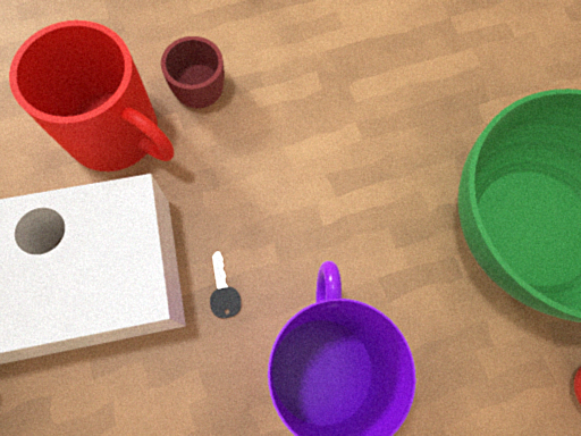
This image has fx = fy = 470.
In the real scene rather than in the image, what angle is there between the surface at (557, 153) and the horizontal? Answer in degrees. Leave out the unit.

53

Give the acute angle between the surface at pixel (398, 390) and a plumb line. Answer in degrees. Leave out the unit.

1

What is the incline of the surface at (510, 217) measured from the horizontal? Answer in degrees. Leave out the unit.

0

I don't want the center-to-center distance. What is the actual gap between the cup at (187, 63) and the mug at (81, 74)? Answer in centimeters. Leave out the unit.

1.9

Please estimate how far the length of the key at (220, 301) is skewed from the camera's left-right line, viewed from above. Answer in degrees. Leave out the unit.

79

